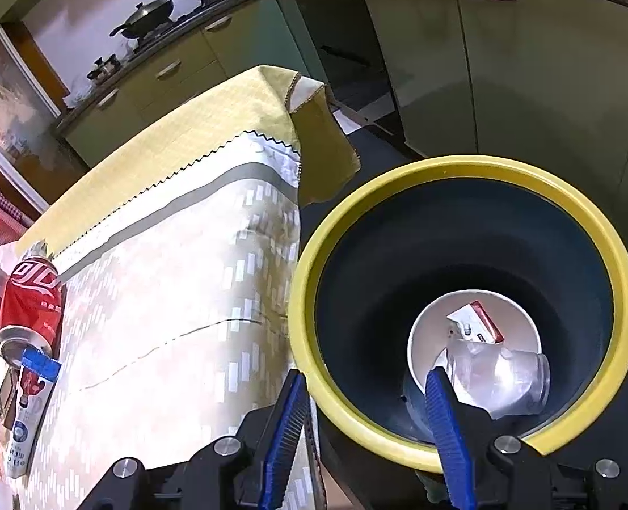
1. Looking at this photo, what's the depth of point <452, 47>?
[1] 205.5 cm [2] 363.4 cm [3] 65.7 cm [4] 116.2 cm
3
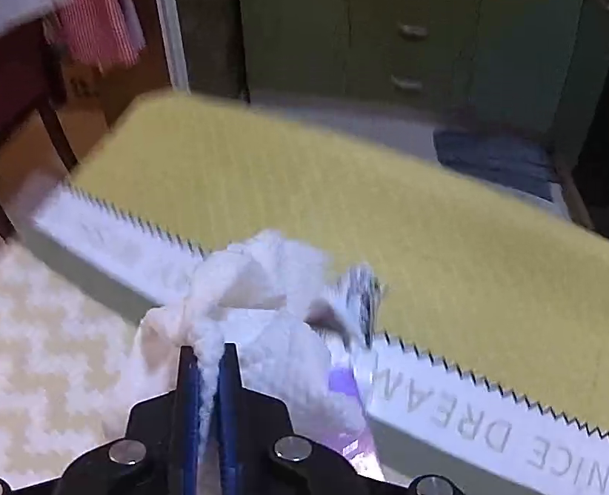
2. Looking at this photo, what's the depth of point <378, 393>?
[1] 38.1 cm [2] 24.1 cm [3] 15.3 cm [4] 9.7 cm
2
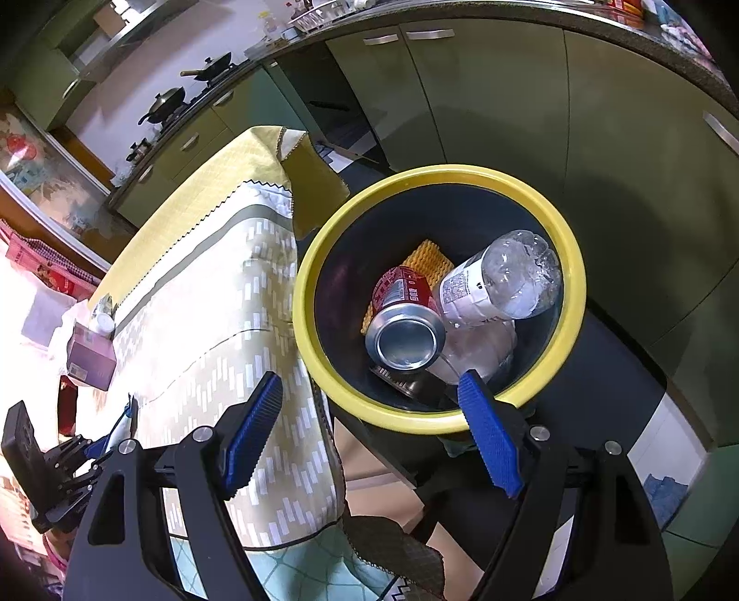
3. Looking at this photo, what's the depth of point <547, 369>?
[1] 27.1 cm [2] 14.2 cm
2
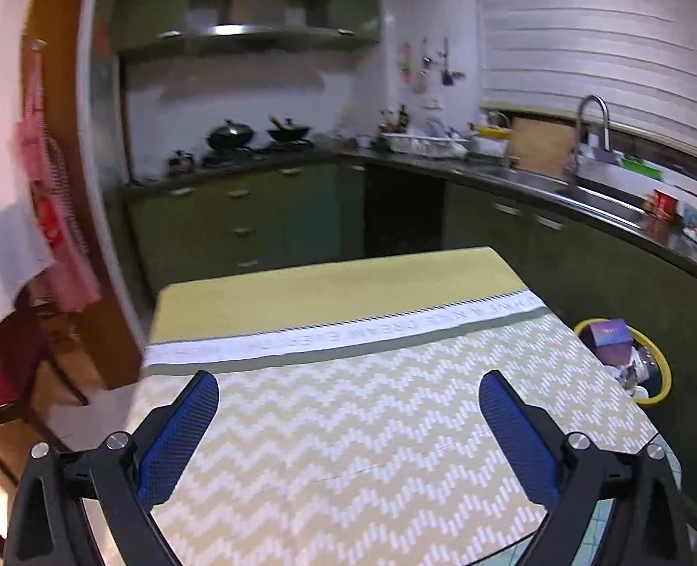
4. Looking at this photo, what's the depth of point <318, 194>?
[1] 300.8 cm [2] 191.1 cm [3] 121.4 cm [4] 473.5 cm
2
